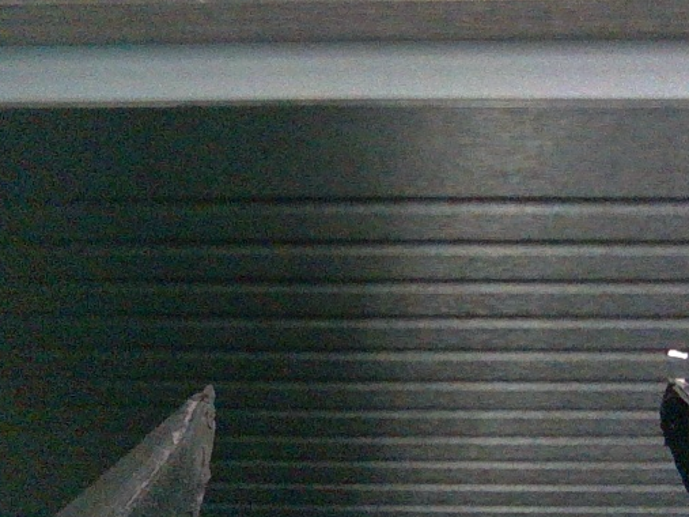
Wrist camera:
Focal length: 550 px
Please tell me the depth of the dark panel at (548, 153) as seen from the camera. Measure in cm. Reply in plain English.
The range from the camera to the dark panel at (548, 153) is 25.0cm.
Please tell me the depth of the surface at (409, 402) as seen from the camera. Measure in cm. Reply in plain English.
The range from the camera to the surface at (409, 402) is 32.4cm.
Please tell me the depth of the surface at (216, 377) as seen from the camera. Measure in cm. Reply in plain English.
The range from the camera to the surface at (216, 377) is 32.8cm.
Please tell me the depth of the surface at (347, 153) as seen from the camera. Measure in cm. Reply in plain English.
The range from the camera to the surface at (347, 153) is 25.6cm.
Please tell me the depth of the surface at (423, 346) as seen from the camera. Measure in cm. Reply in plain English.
The range from the camera to the surface at (423, 346) is 30.6cm.
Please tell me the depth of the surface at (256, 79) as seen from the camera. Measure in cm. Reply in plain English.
The range from the camera to the surface at (256, 79) is 25.1cm.
